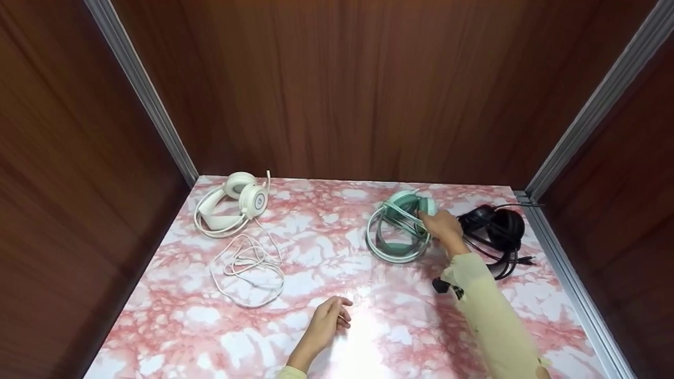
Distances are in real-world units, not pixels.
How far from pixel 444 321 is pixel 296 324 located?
0.351m

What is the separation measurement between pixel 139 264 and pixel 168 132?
39.7cm

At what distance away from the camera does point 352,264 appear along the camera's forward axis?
76.2 cm

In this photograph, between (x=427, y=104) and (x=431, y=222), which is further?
(x=427, y=104)

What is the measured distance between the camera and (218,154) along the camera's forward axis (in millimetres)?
957

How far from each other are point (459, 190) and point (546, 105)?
33.4 centimetres

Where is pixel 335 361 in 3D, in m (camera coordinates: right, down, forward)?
(0.009, 0.368, 0.603)

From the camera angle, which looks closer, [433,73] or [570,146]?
[433,73]

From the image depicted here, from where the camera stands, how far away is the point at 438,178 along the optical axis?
952 mm

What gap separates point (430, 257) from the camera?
2.521 feet

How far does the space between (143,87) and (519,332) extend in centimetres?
99.3

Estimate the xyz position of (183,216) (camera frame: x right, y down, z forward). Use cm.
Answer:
(-47.6, 8.0, 89.0)

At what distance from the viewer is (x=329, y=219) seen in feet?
2.845

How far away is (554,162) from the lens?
0.846 metres

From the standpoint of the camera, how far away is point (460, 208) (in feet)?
2.905

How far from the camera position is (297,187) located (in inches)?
37.93

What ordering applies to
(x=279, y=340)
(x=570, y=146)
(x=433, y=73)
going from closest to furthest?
(x=279, y=340)
(x=433, y=73)
(x=570, y=146)

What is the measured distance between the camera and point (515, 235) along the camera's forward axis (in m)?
0.725

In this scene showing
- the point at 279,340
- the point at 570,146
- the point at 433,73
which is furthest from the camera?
the point at 570,146

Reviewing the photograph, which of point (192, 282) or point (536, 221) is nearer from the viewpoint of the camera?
point (192, 282)

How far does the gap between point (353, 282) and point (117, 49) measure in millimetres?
818

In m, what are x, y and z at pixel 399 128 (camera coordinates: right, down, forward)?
(0.203, -0.188, 0.825)

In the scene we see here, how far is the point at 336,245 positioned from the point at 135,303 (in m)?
0.532
